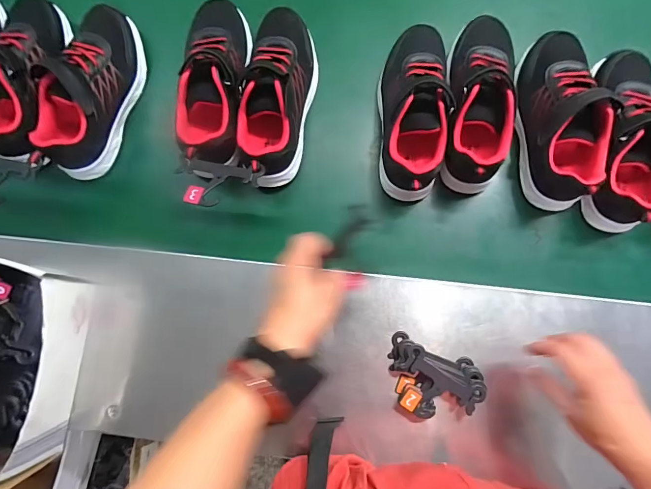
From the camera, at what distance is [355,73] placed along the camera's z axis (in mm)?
1047

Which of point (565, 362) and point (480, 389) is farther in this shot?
point (480, 389)

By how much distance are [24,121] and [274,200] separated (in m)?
0.338

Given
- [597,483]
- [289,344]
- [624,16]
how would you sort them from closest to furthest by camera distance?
1. [289,344]
2. [597,483]
3. [624,16]

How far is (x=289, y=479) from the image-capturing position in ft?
1.249

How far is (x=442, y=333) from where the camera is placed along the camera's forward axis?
0.449m

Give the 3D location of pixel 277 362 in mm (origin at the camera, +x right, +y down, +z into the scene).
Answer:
(-45, 112, 335)

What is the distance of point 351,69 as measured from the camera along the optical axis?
105.9 centimetres

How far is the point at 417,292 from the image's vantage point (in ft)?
1.507

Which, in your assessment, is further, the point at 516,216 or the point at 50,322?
the point at 516,216

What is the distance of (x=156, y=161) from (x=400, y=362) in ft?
1.667

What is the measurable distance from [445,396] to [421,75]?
404mm

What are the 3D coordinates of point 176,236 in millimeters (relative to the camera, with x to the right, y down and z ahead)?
(-278, -13, 674)

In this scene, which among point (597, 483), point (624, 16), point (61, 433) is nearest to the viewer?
point (597, 483)

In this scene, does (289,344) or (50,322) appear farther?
(50,322)

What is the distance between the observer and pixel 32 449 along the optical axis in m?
0.397

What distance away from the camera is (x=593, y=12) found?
0.798m

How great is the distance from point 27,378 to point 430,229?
1.692 ft

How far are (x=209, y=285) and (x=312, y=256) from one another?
9.03 inches

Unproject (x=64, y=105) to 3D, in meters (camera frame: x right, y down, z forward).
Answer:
(-0.361, -0.191, 0.512)

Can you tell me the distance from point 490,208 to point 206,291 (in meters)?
0.419

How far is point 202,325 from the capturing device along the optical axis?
20.82 inches

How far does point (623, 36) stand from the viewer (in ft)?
2.556
